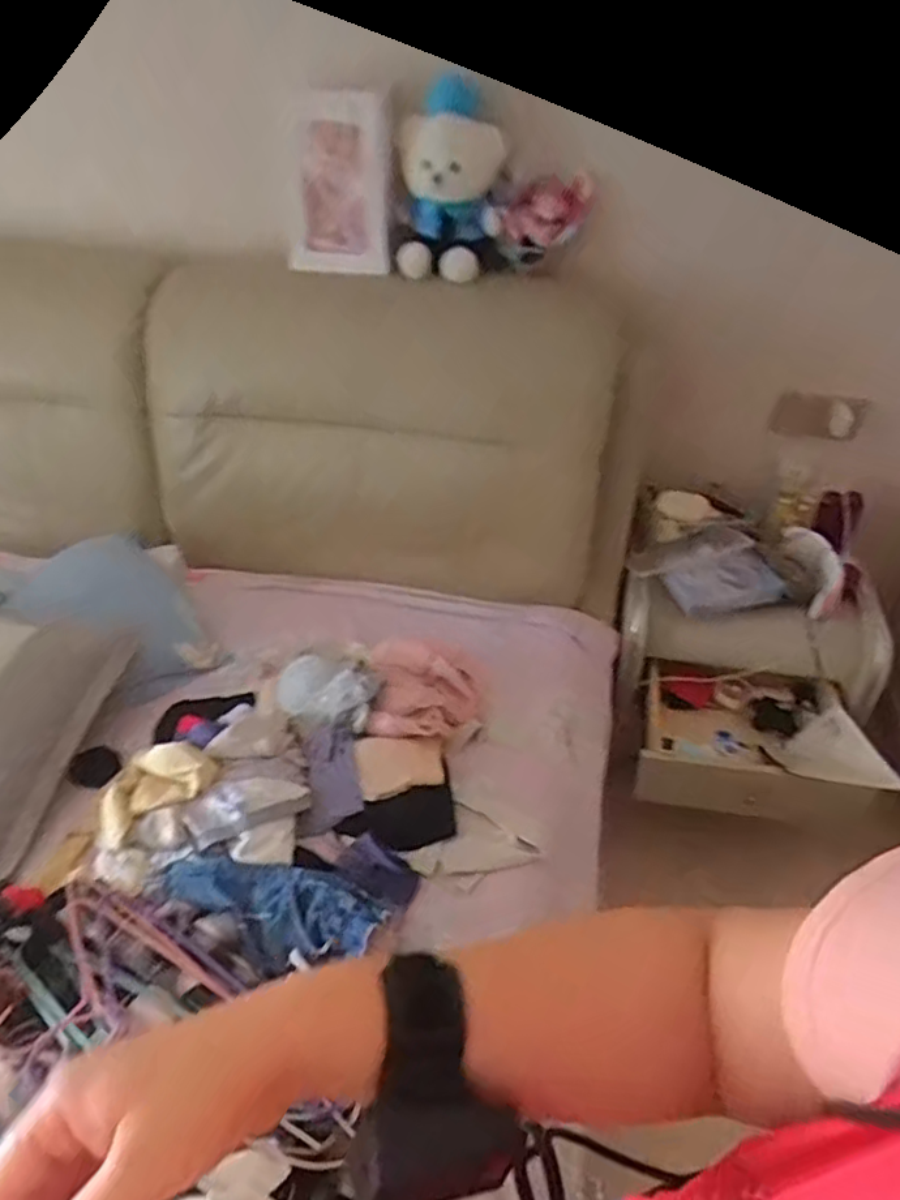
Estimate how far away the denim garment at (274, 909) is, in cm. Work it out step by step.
Endpoints: (161, 885), (386, 919)
Actual size ≈ 29.9 cm
Size in pixels = √((386 - 161)² + (919 - 885)²) = 228 px
Focal length ≈ 750 px
Distance = focal length · actual size / size in pixels = 750 · 29.9 / 228 = 98.4 cm
